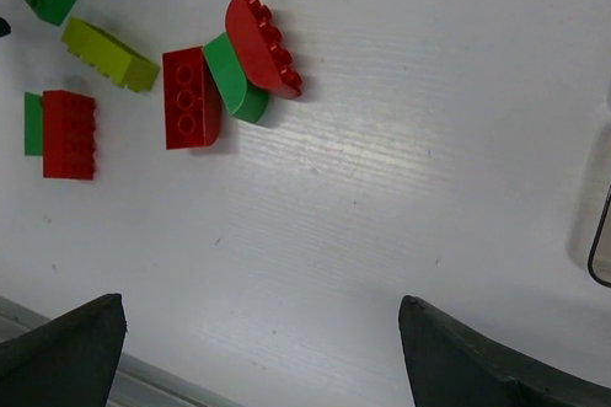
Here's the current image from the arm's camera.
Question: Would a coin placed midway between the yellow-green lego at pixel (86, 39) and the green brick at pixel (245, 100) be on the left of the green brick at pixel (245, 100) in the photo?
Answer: yes

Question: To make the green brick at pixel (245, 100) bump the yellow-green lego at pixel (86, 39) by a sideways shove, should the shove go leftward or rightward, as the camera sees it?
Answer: leftward

